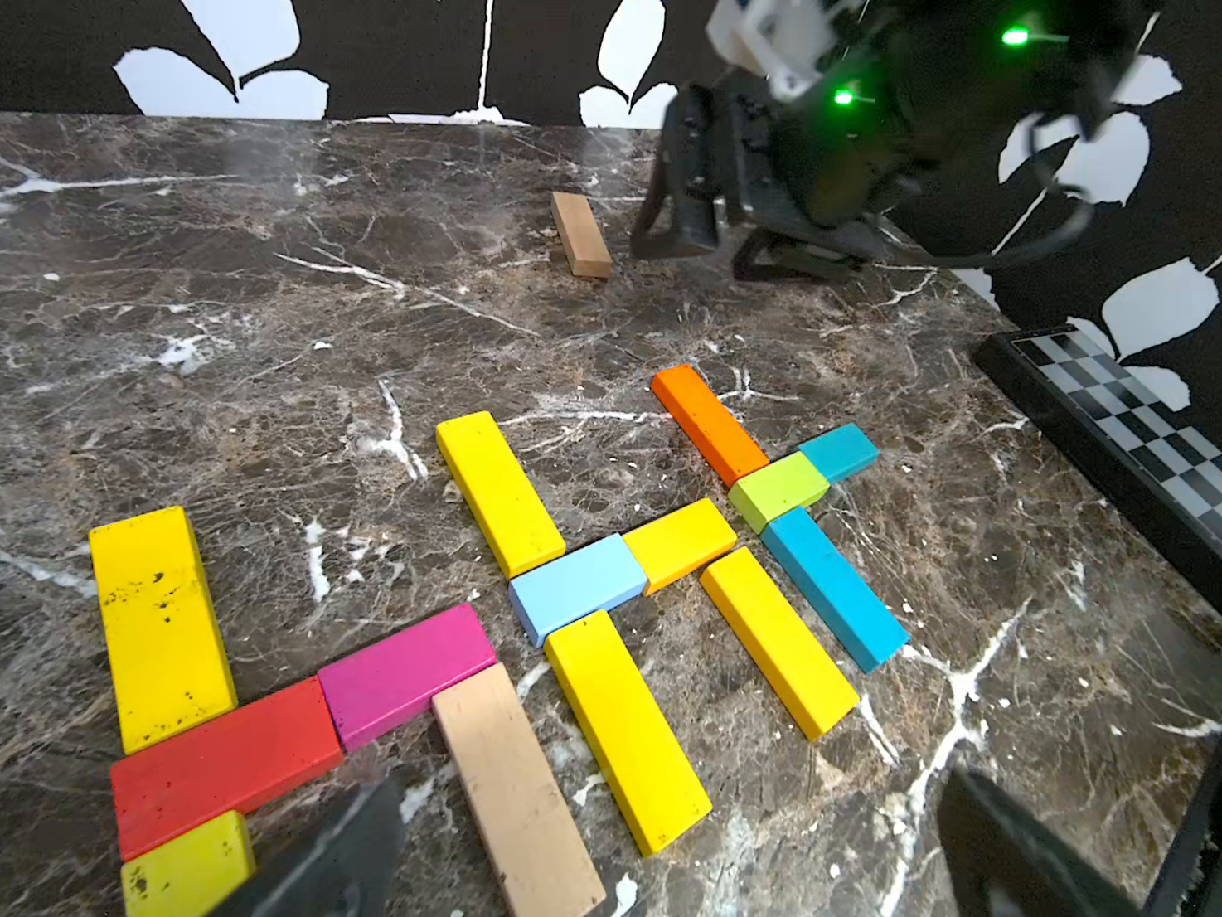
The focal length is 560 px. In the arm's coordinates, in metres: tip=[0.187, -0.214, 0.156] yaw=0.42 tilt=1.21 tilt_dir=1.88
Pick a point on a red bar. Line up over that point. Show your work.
Red bar: pixel (225, 763)
Where the gripper would land: (554, 904)
Offset right in the picture ≈ -0.114 m
Offset up in the picture ≈ 0.034 m
Picture right, in the arm's axes = (cos(yaw), sin(yaw)) = (cos(0.42), sin(0.42)) = (0.913, 0.408)
Picture up, in the arm's axes = (-sin(yaw), cos(yaw)) = (-0.408, 0.913)
Move = offset right × picture right + offset up × picture up = -0.114 × (0.913, 0.408) + 0.034 × (-0.408, 0.913) = (-0.118, -0.015) m
Goal = tip + move = (0.187, -0.214) + (-0.118, -0.015) = (0.069, -0.229) m
Distance to move = √((-0.118)² + (-0.015)²) = 0.119 m
Lined up before moving (within 0.02 m)? 0.119 ≥ 0.02, so no
